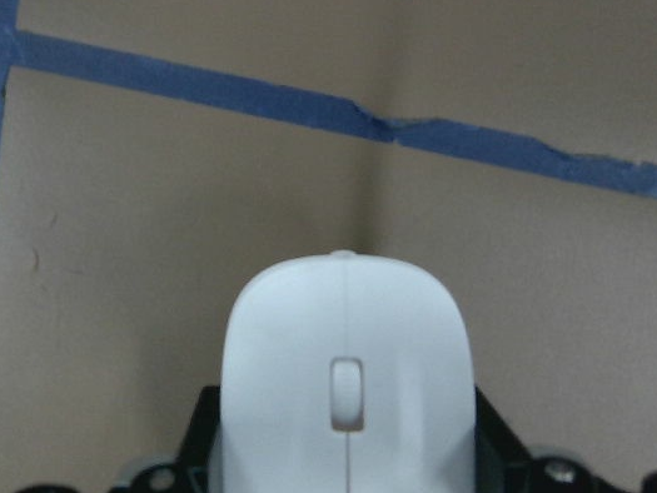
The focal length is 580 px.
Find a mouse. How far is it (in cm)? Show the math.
Pixel: (349, 408)
Edges: (222, 377), (472, 377)
Span in the image = 472 - 222 = 250 px
True span ~ 5.7 cm
Distance from the camera = focal length * true span / span in the image = 580 * 5.7 / 250 = 13.2 cm
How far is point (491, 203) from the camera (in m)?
0.171
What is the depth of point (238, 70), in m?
0.166
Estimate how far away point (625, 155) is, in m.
0.168
